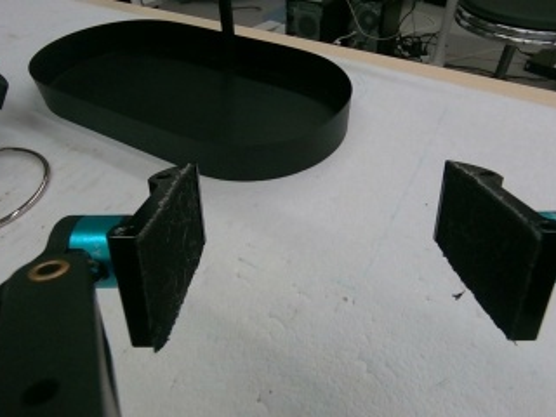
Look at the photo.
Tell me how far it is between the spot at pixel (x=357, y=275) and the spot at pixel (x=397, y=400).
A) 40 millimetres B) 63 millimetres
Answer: B
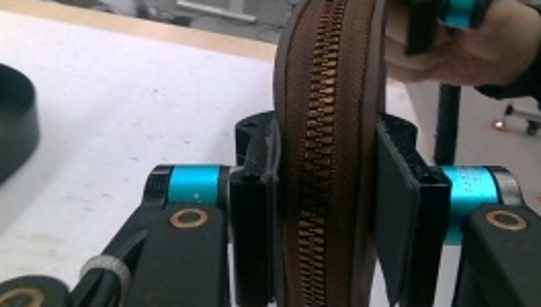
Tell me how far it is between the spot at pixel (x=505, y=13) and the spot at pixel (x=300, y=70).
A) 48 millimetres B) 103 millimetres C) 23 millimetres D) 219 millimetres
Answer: D
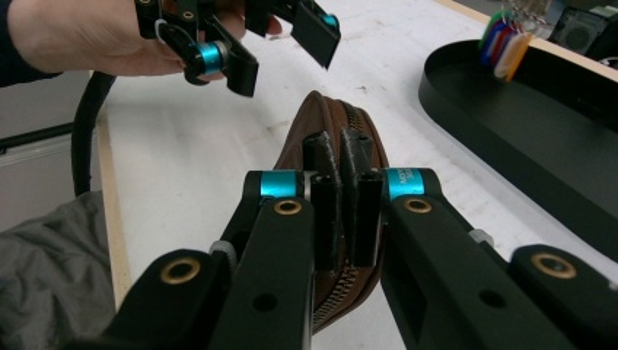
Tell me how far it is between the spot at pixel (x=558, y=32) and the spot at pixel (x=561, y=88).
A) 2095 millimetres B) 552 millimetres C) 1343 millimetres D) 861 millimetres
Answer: C
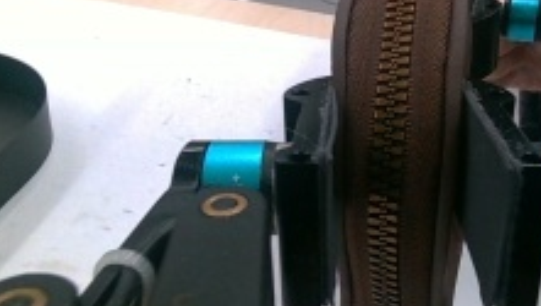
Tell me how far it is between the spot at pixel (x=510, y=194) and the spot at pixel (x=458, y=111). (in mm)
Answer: 24 millimetres
